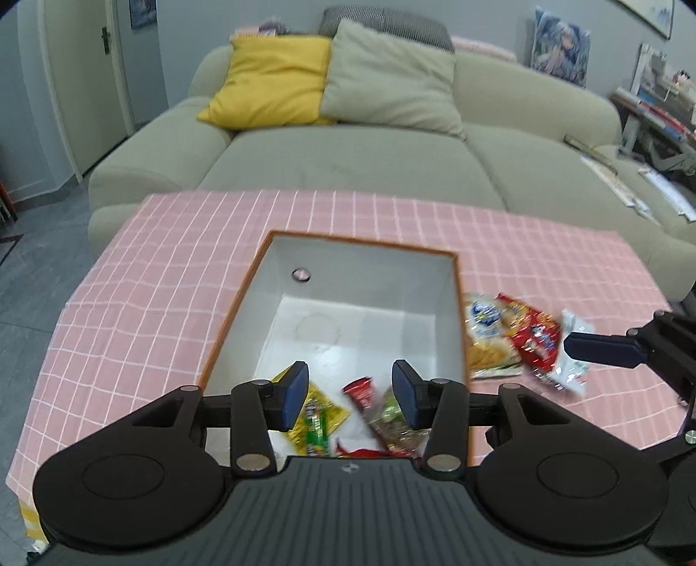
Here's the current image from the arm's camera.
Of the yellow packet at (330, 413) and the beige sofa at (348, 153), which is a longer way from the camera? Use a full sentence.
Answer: Ranking the yellow packet at (330, 413) and the beige sofa at (348, 153) by depth, the farther comes out as the beige sofa.
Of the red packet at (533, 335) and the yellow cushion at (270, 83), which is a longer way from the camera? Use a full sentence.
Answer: Ranking the red packet at (533, 335) and the yellow cushion at (270, 83) by depth, the farther comes out as the yellow cushion.
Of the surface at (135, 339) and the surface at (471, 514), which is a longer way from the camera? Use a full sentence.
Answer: Ranking the surface at (135, 339) and the surface at (471, 514) by depth, the farther comes out as the surface at (135, 339).
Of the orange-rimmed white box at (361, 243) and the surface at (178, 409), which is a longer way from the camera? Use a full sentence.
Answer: Ranking the orange-rimmed white box at (361, 243) and the surface at (178, 409) by depth, the farther comes out as the orange-rimmed white box at (361, 243).
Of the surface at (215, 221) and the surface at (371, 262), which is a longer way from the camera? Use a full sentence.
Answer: Ranking the surface at (215, 221) and the surface at (371, 262) by depth, the farther comes out as the surface at (215, 221).
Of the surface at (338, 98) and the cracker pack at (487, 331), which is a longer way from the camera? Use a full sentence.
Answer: Ranking the surface at (338, 98) and the cracker pack at (487, 331) by depth, the farther comes out as the surface at (338, 98).
